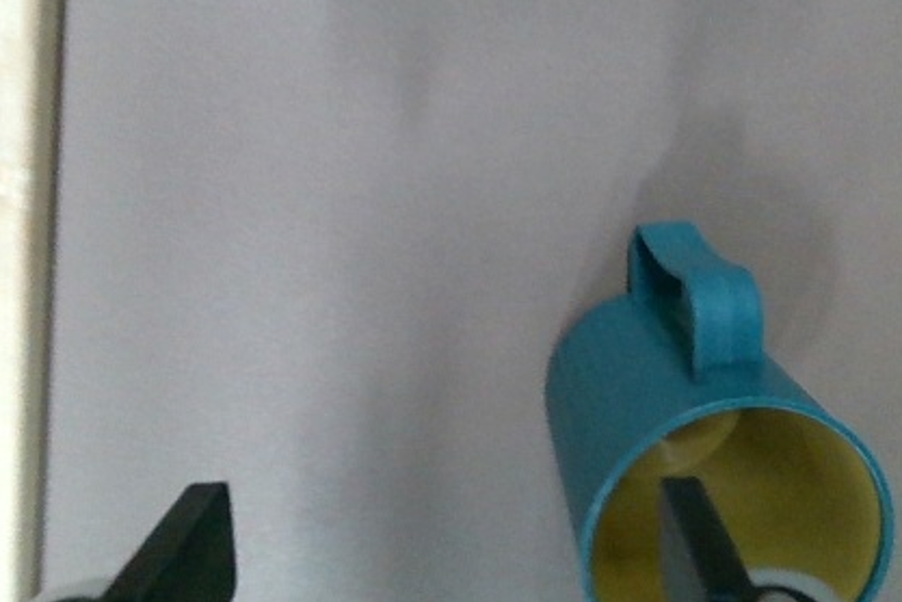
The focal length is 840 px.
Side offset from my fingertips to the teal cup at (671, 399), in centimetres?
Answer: It comes to 5.2 cm right.
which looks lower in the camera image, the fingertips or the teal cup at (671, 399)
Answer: In the camera image, the fingertips appear lower than the teal cup at (671, 399).
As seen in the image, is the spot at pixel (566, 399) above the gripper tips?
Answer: Yes.
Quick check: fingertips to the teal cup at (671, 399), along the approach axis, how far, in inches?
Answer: Roughly 1.6 in ahead of the tips.
